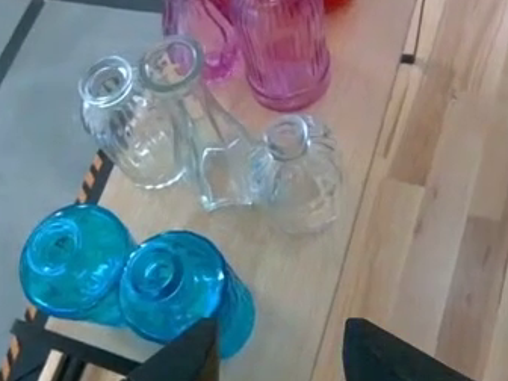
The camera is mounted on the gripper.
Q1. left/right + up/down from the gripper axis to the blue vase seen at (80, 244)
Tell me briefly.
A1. You'd move 10.2 centimetres to the left and 3.2 centimetres down.

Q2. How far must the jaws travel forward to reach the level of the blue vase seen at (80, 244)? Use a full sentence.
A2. To be level with the blue vase seen at (80, 244), the gripper must still advance 16.3 centimetres.

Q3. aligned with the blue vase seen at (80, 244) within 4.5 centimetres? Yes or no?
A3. no

